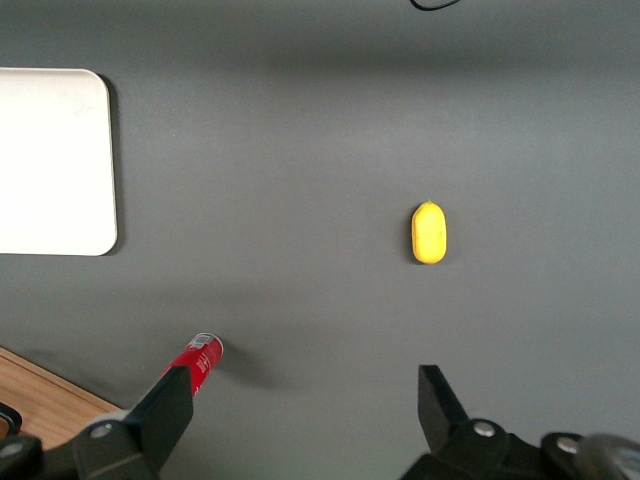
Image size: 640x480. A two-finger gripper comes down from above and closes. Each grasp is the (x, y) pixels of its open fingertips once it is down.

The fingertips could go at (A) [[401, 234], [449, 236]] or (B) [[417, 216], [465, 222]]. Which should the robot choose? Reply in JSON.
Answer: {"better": "A", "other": "finger_hits_object"}

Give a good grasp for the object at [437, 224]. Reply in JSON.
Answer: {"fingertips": [[404, 232], [447, 230]]}

